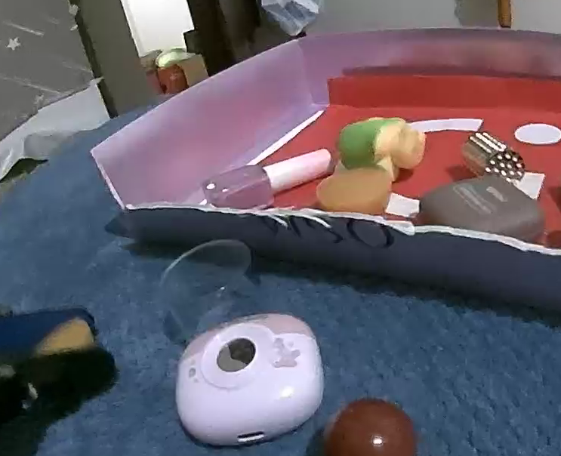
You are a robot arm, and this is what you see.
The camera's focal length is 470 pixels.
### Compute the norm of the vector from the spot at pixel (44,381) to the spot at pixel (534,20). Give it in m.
~1.360 metres.

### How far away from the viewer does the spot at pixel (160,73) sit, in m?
~4.456 metres.

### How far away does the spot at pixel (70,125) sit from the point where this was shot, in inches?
~33.9 inches.

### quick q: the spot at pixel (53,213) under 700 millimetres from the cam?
Yes.

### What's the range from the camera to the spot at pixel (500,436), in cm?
~11.5 centimetres.

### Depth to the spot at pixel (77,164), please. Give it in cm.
~54.6 centimetres.

